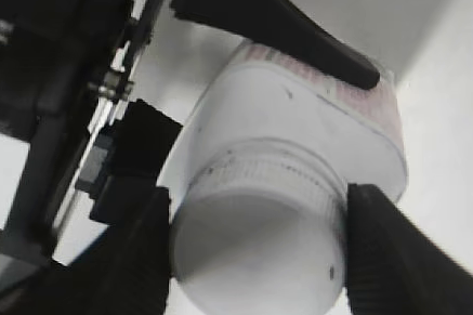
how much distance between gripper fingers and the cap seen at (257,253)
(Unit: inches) 0.6 inches
